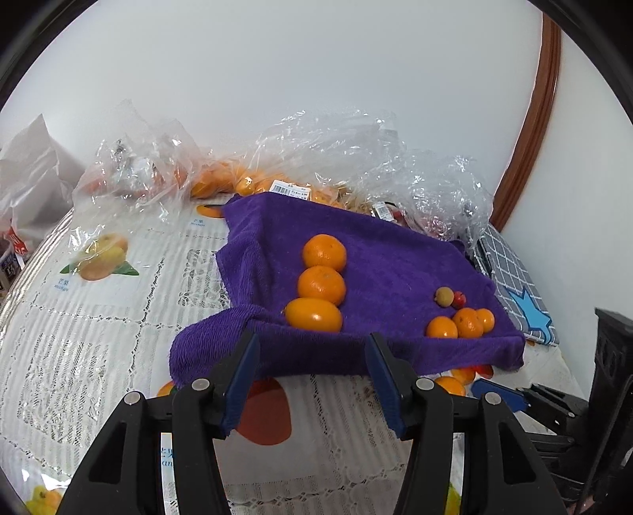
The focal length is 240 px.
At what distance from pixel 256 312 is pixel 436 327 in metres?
0.163

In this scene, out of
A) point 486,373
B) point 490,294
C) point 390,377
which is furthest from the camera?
point 490,294

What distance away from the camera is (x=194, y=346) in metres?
0.122

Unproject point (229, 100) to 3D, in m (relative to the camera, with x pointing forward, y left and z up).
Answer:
(0.313, 0.139, 0.291)

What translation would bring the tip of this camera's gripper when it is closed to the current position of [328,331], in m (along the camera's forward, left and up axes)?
(0.020, -0.010, -0.001)

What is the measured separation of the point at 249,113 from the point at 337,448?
0.453 meters

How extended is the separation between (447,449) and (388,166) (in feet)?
1.416

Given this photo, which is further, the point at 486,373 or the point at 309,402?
the point at 486,373

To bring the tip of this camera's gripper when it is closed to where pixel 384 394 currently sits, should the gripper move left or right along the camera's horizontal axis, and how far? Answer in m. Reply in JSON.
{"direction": "right", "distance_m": 0.027}

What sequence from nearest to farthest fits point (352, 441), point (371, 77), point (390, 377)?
point (390, 377)
point (352, 441)
point (371, 77)

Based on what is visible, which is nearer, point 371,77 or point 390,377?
point 390,377

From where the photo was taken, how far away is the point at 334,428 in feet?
0.439

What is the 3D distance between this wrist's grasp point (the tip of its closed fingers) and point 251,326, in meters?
0.035

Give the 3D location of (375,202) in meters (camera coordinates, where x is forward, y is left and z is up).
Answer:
(0.372, -0.101, 0.115)

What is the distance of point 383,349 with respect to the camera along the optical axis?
0.097m

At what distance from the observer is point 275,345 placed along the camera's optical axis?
0.136m

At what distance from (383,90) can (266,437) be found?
0.527 meters

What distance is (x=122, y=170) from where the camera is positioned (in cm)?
19.0

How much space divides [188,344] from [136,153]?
0.245 meters

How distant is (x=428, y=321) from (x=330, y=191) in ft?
0.771

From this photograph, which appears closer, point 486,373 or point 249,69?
point 486,373

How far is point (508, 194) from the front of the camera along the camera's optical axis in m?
0.532

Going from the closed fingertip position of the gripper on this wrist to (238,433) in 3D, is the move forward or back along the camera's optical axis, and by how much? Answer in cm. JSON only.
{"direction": "back", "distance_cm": 1.8}

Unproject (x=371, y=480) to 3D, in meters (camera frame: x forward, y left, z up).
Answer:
(0.107, -0.036, -0.127)

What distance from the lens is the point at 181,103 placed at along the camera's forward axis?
0.953 feet

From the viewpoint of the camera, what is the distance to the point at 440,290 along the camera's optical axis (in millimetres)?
270

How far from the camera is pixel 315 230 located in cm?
30.4
